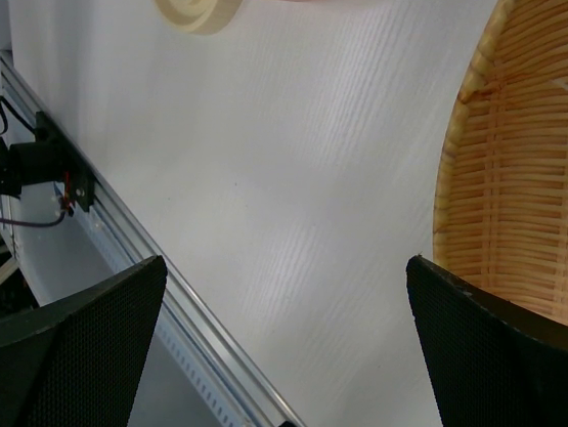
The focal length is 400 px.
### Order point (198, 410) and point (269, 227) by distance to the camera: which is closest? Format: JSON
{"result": "point (269, 227)"}

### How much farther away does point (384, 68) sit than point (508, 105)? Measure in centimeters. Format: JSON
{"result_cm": 5.7}

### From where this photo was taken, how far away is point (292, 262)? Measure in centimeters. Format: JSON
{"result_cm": 31.8}

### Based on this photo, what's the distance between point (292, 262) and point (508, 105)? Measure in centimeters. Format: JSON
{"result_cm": 19.6}

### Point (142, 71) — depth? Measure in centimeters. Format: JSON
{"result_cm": 40.9}

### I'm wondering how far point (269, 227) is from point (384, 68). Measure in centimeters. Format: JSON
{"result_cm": 15.6}

